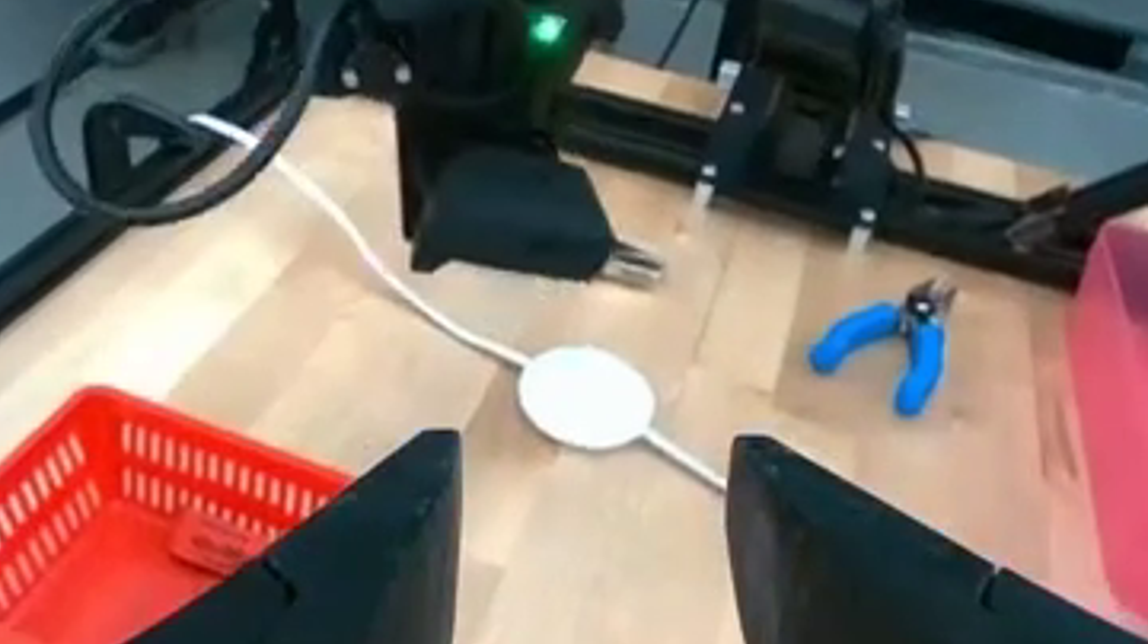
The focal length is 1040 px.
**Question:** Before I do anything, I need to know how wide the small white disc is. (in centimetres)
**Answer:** 7.1 centimeters

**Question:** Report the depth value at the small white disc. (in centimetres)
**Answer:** 54.1 centimeters

